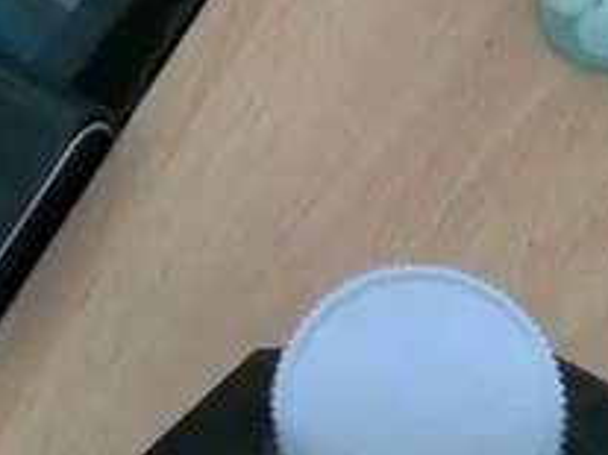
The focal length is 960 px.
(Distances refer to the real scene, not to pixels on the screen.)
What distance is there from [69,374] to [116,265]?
19mm

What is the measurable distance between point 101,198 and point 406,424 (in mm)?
90

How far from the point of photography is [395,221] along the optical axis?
15.9 cm

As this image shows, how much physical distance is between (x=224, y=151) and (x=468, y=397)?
0.285 feet

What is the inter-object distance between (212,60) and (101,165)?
2.6 cm

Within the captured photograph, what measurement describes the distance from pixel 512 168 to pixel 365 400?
0.086 m

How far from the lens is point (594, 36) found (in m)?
0.155

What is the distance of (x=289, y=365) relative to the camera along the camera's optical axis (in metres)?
0.086

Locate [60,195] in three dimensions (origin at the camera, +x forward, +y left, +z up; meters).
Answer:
(0.154, 0.039, 0.005)

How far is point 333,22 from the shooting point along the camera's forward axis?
0.544 feet

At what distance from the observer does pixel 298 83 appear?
0.536 ft

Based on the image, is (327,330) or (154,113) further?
(154,113)

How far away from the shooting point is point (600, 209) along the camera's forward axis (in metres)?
0.159

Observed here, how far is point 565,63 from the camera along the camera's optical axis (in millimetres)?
164

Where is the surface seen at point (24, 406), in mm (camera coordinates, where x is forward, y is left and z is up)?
(153, 45, -29)

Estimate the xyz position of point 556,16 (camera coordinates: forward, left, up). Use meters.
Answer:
(0.159, -0.043, 0.036)

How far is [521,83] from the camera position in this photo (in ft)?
0.536

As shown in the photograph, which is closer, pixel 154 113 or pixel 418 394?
pixel 418 394

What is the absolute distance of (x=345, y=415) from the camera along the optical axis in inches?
3.30

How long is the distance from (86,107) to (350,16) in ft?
0.158
